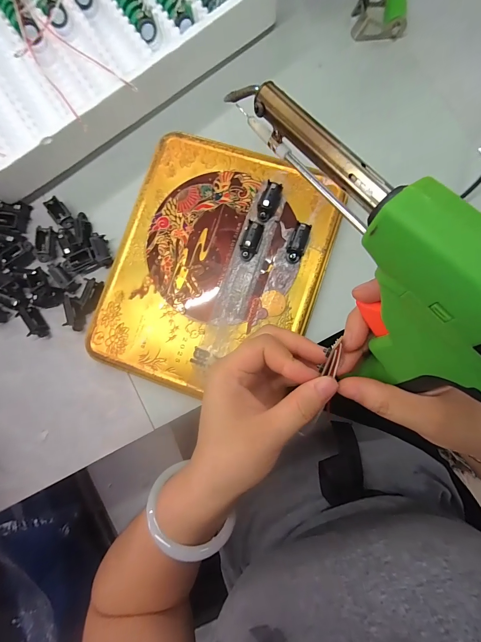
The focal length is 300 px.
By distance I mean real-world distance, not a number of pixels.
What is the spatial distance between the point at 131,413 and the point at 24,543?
0.68 metres

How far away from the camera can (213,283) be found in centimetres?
27.9

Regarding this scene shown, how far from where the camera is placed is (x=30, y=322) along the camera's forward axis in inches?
11.67

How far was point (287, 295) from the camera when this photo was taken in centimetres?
27.2

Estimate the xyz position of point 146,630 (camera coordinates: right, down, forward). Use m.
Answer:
(-0.073, 0.239, 0.229)

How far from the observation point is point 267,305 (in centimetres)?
27.3

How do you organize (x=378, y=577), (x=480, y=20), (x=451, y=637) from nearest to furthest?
1. (x=451, y=637)
2. (x=378, y=577)
3. (x=480, y=20)

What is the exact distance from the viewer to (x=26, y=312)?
29.7 cm

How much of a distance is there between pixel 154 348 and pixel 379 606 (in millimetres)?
247

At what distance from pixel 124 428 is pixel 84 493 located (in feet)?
2.24

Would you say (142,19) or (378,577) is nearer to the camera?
(378,577)

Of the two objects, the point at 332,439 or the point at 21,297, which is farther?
the point at 332,439

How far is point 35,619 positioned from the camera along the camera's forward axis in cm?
60.8

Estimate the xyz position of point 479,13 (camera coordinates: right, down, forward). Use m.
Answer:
(0.236, -0.303, 0.293)

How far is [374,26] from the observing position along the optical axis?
29.5cm

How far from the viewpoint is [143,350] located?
0.28 m

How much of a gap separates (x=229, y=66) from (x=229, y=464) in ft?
1.19

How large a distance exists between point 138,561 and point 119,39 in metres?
0.48

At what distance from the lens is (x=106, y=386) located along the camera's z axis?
296 mm

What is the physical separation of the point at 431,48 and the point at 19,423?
557 mm

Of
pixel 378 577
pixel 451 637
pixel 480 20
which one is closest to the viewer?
pixel 451 637

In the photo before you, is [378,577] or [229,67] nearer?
[378,577]

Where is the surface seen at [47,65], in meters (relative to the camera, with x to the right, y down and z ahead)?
(-0.204, -0.269, 0.313)
